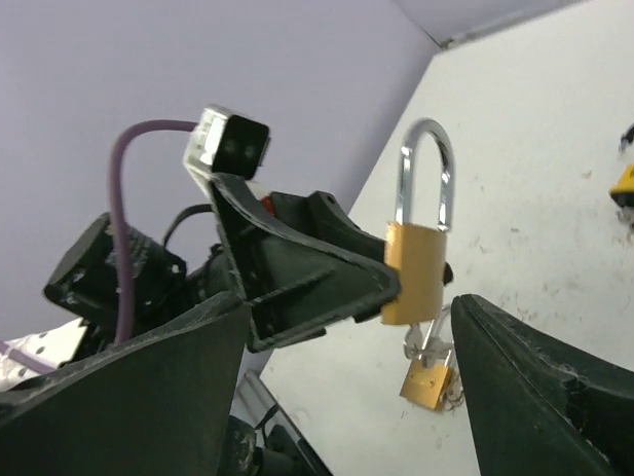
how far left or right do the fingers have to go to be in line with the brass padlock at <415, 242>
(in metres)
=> Looks like 0.033 metres right.
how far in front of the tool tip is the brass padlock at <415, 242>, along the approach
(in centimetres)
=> About 6.2 centimetres along the axis.
